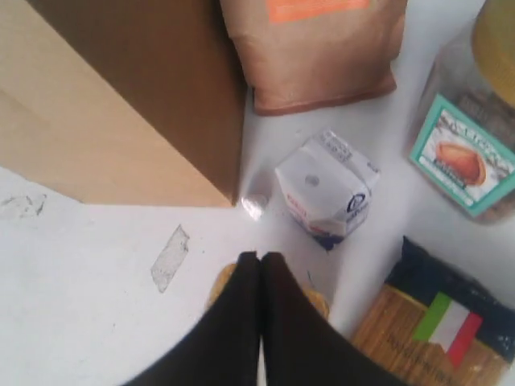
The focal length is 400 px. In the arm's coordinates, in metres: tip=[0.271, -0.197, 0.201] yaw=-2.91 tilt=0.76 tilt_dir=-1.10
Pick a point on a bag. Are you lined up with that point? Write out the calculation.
Bag: pixel (311, 54)
Going straight down, the gripper lands at: (315, 310)
Gap right in the image ≈ 0.013 m
Gap up in the image ≈ 0.169 m
Image right, in the arm's axes = (cos(yaw), sin(yaw)) = (cos(-2.91), sin(-2.91)) = (-0.973, -0.230)
Image up, in the arm's axes = (-sin(yaw), cos(yaw)) = (0.230, -0.973)
Move = gap right · image right + gap up · image up = 0.013 · (-0.973, -0.230) + 0.169 · (0.230, -0.973) = (0.026, -0.167) m
New position = tip + move = (0.271, -0.197) + (0.026, -0.167) = (0.297, -0.364) m
Length of the move = √(0.026² + (-0.167)²) = 0.169 m
Lined up (within 0.02 m)? 0.169 ≥ 0.02, so no
